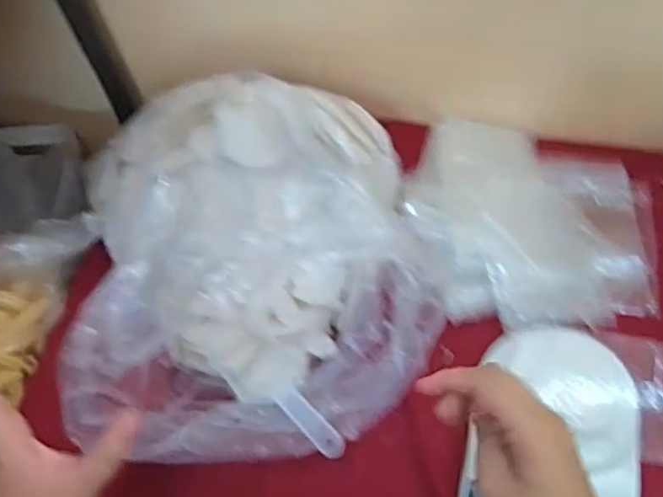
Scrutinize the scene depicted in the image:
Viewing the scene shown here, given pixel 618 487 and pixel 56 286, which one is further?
pixel 56 286

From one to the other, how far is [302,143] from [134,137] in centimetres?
15.9

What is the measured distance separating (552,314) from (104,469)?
15.58 inches

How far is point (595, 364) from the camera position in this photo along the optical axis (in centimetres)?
47.6

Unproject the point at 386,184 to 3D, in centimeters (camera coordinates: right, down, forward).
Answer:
(5.3, -6.2, 56.8)

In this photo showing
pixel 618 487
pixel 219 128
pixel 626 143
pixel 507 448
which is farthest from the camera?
pixel 626 143

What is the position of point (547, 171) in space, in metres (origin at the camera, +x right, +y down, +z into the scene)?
(0.226, -0.081, 0.620)

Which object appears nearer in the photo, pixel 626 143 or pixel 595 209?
pixel 595 209

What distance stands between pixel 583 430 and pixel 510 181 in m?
0.256

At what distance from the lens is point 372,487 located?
477 millimetres

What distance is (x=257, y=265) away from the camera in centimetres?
52.2

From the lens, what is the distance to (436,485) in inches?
18.57

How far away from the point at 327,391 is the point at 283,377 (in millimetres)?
42

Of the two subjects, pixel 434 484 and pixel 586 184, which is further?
pixel 586 184

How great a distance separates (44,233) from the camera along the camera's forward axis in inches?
21.77

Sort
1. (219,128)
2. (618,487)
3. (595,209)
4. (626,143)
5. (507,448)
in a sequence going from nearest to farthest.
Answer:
(507,448)
(618,487)
(219,128)
(595,209)
(626,143)

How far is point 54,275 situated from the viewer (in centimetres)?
54.5

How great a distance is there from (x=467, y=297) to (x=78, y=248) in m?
0.368

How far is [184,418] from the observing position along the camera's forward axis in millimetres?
455

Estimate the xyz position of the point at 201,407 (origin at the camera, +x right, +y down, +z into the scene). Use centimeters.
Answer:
(-10.2, 12.5, 46.1)

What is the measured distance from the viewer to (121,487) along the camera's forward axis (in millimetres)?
496

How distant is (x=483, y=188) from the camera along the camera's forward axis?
1.967ft

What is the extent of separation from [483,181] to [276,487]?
0.355 m
